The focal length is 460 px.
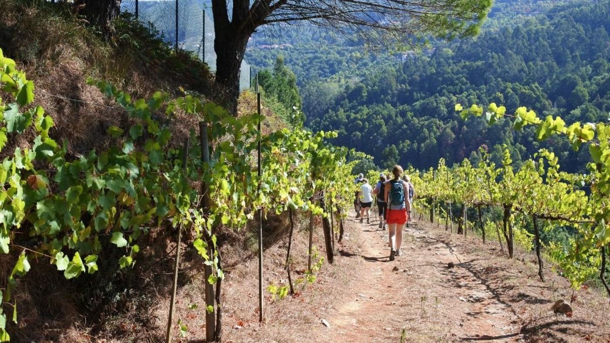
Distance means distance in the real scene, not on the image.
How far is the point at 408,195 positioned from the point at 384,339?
14.4ft

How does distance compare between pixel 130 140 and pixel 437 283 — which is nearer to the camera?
pixel 130 140

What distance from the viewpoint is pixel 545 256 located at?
12766 mm

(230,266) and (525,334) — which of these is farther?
(230,266)

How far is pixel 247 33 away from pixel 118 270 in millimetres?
4974

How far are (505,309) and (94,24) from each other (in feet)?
21.8

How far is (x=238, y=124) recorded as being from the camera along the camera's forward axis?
350 centimetres

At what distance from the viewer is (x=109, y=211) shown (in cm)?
288

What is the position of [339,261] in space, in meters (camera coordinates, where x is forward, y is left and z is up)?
(7.85, -0.60, -1.55)

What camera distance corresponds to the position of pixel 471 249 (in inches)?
386

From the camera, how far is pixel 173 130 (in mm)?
5734

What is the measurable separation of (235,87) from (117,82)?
2.92 metres

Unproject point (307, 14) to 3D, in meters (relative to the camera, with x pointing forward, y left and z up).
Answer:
(7.77, -0.05, 2.67)

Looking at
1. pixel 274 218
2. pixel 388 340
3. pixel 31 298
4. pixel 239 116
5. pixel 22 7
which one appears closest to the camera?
pixel 31 298

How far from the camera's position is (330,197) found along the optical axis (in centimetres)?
841

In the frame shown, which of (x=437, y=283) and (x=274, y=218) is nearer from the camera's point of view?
(x=437, y=283)

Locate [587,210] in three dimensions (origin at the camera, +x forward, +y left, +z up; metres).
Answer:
(5.29, -3.28, -0.45)

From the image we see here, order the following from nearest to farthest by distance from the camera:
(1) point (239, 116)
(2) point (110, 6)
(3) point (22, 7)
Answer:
(3) point (22, 7) → (2) point (110, 6) → (1) point (239, 116)

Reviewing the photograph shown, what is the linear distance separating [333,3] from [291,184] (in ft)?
11.4

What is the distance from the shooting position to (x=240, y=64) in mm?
8203

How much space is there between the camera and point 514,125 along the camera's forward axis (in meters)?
2.80

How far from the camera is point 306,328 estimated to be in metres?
4.66

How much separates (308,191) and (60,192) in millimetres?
2987
